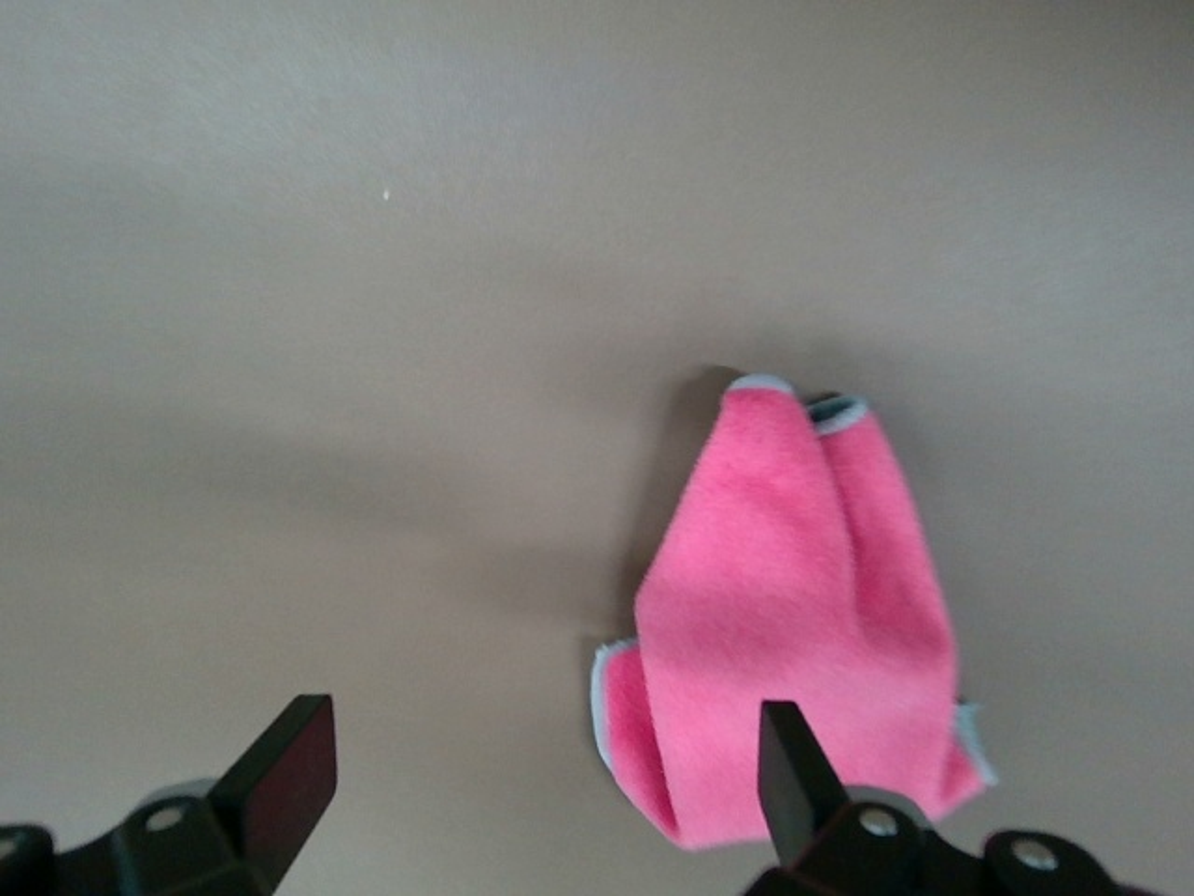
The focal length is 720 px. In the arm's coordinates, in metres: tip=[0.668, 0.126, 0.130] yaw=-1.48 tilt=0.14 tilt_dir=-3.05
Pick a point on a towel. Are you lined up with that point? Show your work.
Towel: pixel (790, 588)
Going straight down, the gripper lands at: (571, 514)
Offset right in the picture ≈ 0.081 m
Offset up in the picture ≈ -0.018 m
Picture right, in the arm's axes = (cos(yaw), sin(yaw)) = (cos(-1.48), sin(-1.48)) = (0.091, -0.996)
Picture up, in the arm's axes = (-sin(yaw), cos(yaw)) = (0.996, 0.091)
Move = offset right × picture right + offset up × picture up = 0.081 × (0.091, -0.996) + (-0.018) × (0.996, 0.091) = (-0.011, -0.082) m
Goal = tip + move = (0.668, 0.126) + (-0.011, -0.082) = (0.657, 0.044) m
Distance to move = √((-0.011)² + (-0.082)²) = 0.083 m
Lined up (within 0.02 m)? 0.083 ≥ 0.02, so no
